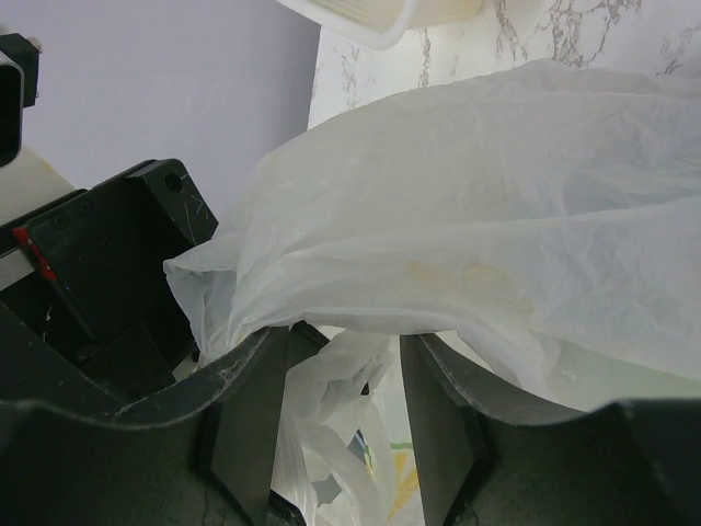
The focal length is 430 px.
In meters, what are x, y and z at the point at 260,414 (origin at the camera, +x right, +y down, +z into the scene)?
(-0.021, 0.036, 0.102)

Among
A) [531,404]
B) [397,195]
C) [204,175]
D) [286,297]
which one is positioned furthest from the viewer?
[204,175]

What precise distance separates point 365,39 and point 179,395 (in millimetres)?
348

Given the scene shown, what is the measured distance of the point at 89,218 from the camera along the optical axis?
0.151m

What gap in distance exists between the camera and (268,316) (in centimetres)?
13.1

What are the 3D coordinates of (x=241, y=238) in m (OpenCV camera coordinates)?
(-0.040, -0.010, 0.159)

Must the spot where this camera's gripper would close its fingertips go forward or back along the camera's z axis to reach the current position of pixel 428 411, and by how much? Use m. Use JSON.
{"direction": "back", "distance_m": 0.050}

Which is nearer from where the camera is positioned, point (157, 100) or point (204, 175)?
point (157, 100)

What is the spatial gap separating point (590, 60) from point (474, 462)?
0.330m

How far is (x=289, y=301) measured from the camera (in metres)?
0.129

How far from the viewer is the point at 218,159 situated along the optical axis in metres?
0.714

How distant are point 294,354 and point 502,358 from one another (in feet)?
0.246

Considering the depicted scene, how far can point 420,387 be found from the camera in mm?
111

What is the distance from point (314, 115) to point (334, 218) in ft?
1.864

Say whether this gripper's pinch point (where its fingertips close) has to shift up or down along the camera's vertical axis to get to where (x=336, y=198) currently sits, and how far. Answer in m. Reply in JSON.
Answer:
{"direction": "up", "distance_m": 0.043}

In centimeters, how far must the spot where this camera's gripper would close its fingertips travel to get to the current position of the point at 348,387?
2.8

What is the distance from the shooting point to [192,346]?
7.66 inches

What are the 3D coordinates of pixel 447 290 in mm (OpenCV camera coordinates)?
(31, 8, 137)

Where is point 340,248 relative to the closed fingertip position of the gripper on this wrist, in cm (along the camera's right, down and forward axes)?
(-0.1, -2.6, -1.5)

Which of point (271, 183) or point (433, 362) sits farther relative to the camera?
point (271, 183)

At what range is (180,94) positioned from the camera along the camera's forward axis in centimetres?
63.4

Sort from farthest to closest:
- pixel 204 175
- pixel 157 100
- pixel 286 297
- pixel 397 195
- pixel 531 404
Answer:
pixel 204 175, pixel 157 100, pixel 397 195, pixel 286 297, pixel 531 404

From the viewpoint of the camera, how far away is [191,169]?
70.2 cm

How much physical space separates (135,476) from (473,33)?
17.03 inches

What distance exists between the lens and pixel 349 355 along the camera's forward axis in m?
0.154

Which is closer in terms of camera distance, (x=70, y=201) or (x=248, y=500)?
(x=248, y=500)

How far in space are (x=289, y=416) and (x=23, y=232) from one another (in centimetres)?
10.5
